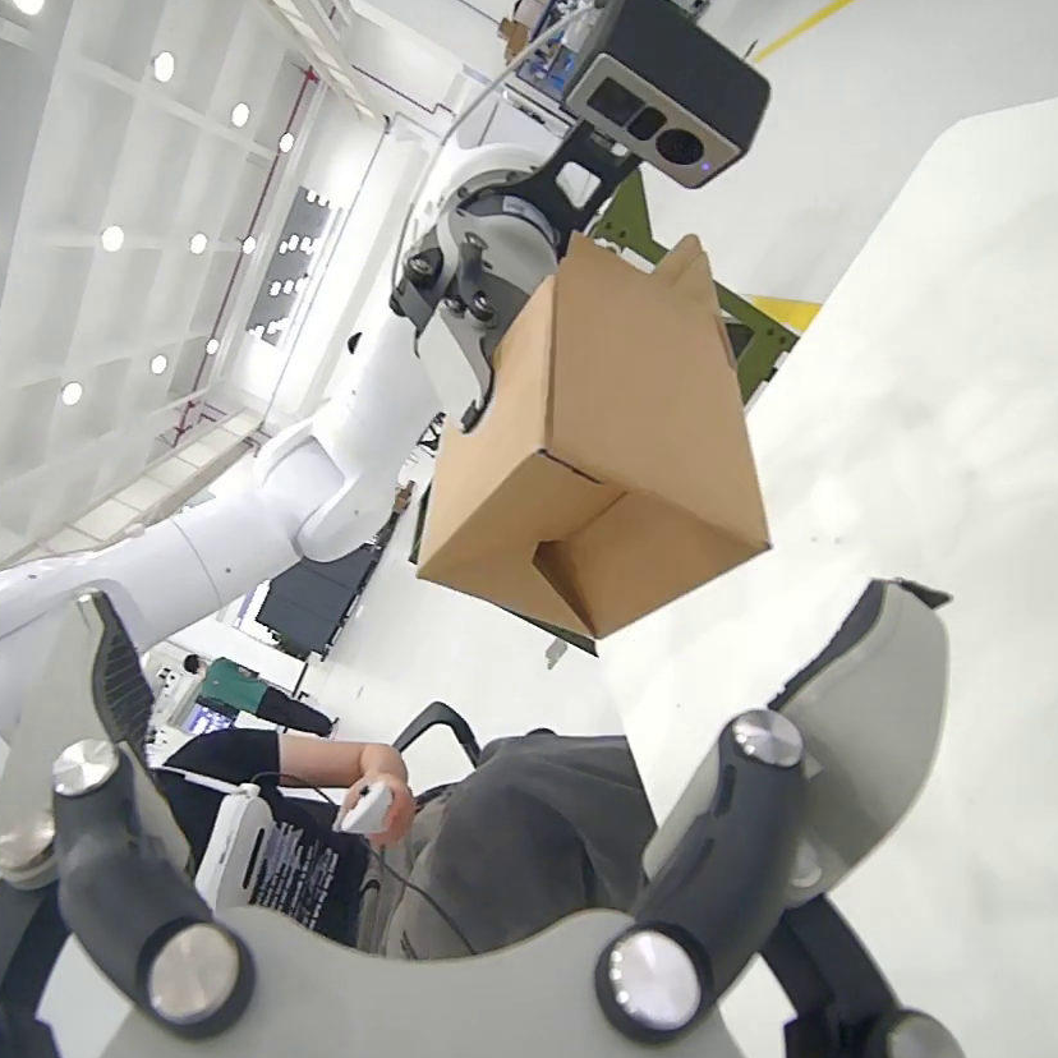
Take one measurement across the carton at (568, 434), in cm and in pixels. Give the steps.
True size ≈ 12.3 cm
Edges: (538, 291), (610, 632)
Size in the image = √((610 - 538)² + (632 - 291)²) = 349 px
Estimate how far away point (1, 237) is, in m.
3.662
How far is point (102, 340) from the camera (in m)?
4.811
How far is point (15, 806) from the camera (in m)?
0.077
